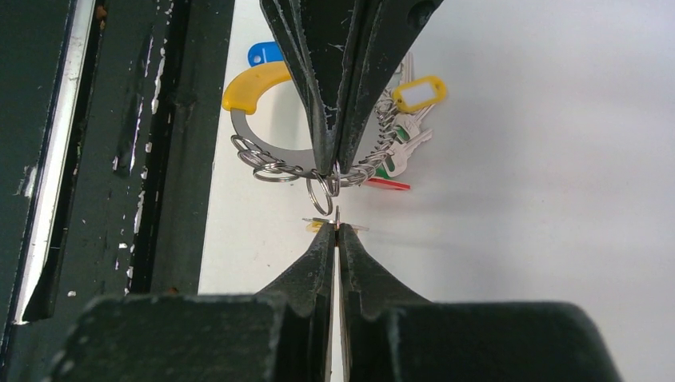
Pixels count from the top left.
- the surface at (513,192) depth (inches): 11
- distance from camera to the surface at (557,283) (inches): 11
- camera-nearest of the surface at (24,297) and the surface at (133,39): surface at (24,297)
